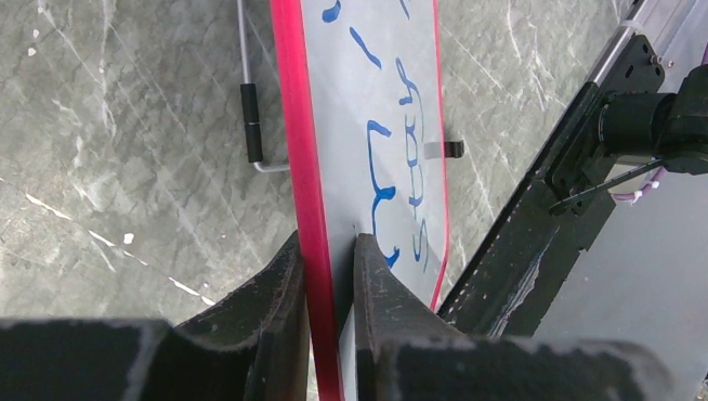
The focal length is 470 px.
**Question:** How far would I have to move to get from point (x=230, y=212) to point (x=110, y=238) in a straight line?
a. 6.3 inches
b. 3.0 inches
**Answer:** b

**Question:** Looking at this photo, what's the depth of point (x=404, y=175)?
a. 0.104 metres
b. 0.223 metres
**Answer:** b

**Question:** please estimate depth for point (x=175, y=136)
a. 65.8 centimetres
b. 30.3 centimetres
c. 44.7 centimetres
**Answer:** b

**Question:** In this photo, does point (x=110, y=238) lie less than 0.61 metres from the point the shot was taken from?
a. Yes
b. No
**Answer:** a

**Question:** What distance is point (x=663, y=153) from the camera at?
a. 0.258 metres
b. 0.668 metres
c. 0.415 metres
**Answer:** c

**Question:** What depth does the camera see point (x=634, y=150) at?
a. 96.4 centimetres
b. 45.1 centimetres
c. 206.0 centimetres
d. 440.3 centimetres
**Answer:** b

